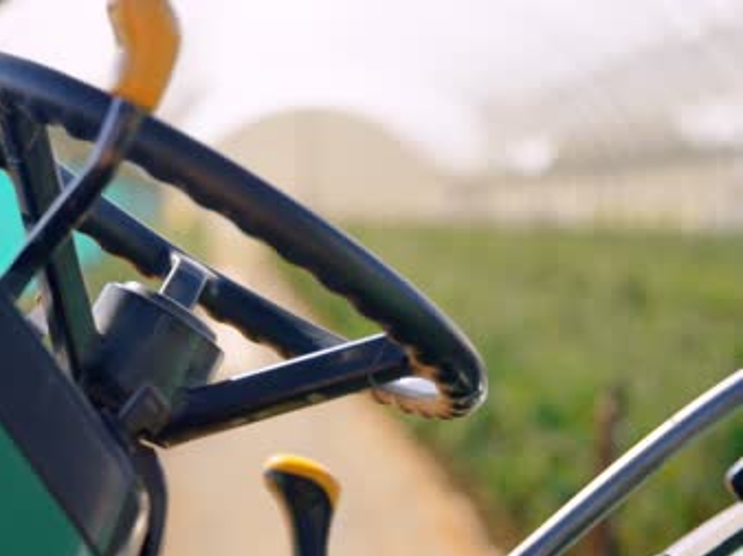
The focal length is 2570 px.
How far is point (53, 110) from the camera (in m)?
1.321
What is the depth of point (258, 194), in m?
1.322
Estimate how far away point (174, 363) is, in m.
1.383
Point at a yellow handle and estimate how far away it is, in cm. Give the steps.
Location: (302, 471)
Endpoints: (264, 462), (337, 484)
Size in the image = sqrt((337 - 264)^2 + (484 - 462)^2) = 76 px
Real size ≈ 4.5 cm
Distance = focal length * real size / size in the image = 2570 * 4.5 / 76 = 152.2 cm
